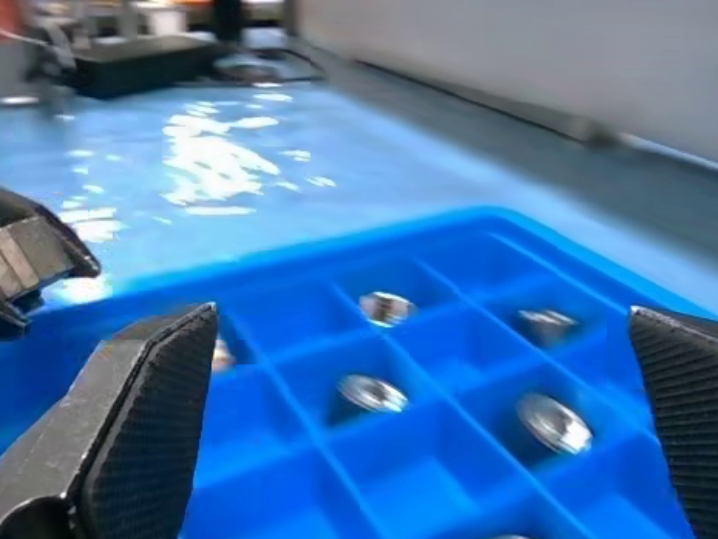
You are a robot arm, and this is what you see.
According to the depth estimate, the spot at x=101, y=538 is 6.1 cm from the camera.
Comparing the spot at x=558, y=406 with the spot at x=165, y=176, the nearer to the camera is the spot at x=558, y=406.
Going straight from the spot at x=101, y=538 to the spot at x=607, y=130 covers 72.6 cm.
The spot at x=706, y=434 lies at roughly 8.2 cm from the camera.
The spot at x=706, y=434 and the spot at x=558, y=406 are 17.2 cm apart.
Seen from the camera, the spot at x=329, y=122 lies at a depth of 72.2 cm.
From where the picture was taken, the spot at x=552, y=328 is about 29.5 cm away.
